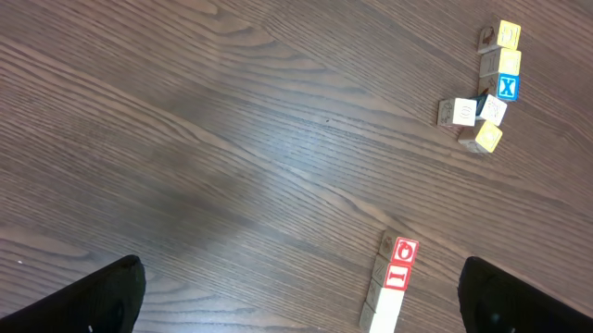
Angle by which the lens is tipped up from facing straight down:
13°
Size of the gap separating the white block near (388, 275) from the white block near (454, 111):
6.8 in
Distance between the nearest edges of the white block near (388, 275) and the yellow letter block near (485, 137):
6.5 in
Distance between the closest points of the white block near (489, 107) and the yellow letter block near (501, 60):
1.1 in
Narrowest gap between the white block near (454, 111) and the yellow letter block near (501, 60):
1.9 in
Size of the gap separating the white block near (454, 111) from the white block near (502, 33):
2.9 in
